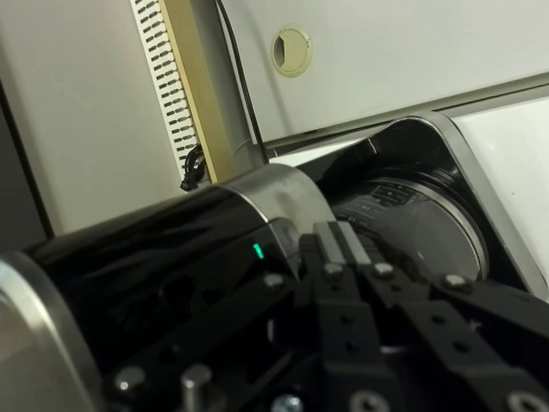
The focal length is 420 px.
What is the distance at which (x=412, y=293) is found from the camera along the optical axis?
0.12 meters

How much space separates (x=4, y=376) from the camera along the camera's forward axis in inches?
5.96

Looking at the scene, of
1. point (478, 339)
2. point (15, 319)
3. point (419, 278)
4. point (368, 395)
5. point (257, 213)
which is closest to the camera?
point (368, 395)

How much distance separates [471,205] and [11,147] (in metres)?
0.47

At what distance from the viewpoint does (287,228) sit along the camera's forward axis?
0.17m

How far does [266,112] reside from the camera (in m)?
0.63

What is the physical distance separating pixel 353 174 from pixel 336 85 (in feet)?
0.79

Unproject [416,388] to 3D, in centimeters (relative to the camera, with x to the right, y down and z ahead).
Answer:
(2.9, 3.7, 8.7)

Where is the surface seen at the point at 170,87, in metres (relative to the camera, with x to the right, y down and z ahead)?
(-0.141, -0.160, 0.562)

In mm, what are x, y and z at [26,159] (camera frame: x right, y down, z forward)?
(-293, -54, 484)

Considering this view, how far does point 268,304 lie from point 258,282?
1.0cm

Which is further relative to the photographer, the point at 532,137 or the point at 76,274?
the point at 532,137

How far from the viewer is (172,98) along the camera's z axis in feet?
1.85

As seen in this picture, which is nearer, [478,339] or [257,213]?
[478,339]

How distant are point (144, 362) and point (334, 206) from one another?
0.21 m

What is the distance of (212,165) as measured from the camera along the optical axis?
1.836ft

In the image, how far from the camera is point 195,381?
8.5 centimetres

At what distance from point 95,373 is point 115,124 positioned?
1.596 ft

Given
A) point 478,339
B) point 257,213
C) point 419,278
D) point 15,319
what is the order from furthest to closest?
point 419,278
point 257,213
point 15,319
point 478,339

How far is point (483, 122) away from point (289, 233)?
0.843ft

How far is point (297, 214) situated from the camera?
0.18 metres

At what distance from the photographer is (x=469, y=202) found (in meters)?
0.33

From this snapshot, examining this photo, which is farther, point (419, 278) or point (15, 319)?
point (419, 278)
